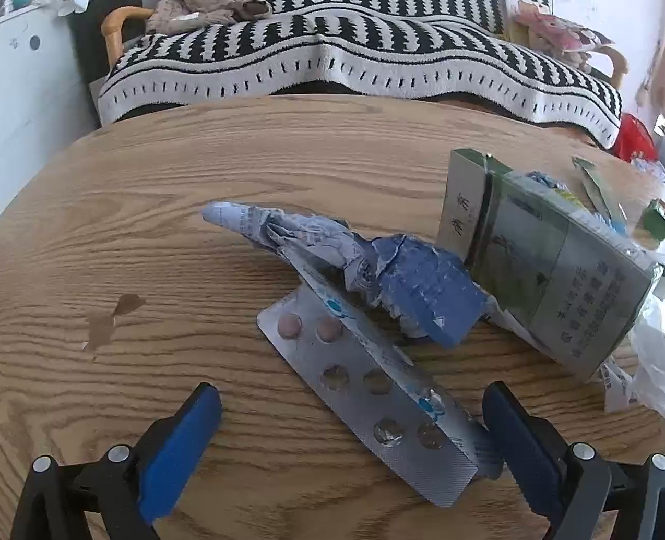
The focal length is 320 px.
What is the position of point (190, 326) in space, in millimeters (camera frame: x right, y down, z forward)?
(-66, 25, 138)

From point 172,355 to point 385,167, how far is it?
18.3cm

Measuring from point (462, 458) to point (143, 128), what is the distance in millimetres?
406

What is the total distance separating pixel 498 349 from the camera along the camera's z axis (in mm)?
130

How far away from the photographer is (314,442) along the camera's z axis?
0.106 meters

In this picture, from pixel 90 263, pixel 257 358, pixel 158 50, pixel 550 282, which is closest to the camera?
pixel 550 282

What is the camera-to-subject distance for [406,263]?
11.1 cm

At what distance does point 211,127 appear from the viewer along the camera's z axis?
277 millimetres

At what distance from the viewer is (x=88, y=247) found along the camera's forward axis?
0.176 meters

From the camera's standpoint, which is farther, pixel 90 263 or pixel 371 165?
pixel 371 165

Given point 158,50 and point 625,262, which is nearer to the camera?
point 625,262

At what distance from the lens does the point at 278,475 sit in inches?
3.85

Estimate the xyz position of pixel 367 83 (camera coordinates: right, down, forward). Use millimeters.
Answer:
(80, -466, 704)

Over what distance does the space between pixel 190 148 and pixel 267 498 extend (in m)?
0.266

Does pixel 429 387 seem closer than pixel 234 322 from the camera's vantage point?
Yes

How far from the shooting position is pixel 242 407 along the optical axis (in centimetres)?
11.4

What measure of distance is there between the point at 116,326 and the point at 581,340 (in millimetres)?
210

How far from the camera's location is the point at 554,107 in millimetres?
708

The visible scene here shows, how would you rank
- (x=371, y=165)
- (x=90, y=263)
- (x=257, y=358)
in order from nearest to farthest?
(x=257, y=358) → (x=90, y=263) → (x=371, y=165)

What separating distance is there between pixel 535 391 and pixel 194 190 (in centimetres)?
23.6

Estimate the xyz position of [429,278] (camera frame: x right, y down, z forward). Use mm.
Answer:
(33, 3, 107)

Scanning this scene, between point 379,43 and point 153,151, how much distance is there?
25.38 inches

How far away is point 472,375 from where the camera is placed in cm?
12.3
